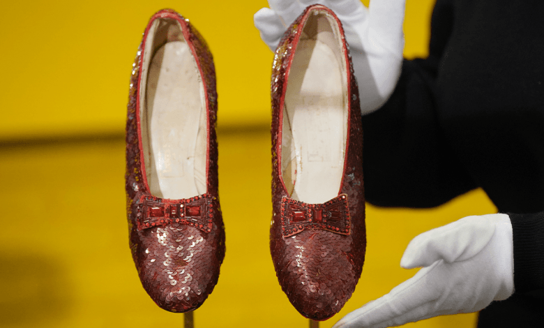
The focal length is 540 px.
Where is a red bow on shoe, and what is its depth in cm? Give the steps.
Position in the image: (175, 211)
Edges: (137, 211), (212, 211)
Size in pixels = 212 − 137 = 75 px
Physical size ≈ 5.6 cm
Distance from the camera = focal length × physical size / size in pixels = 540 × 5.6 / 75 = 40.3 cm
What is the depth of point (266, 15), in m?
0.442
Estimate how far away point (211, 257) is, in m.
0.389
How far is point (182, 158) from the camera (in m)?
0.472
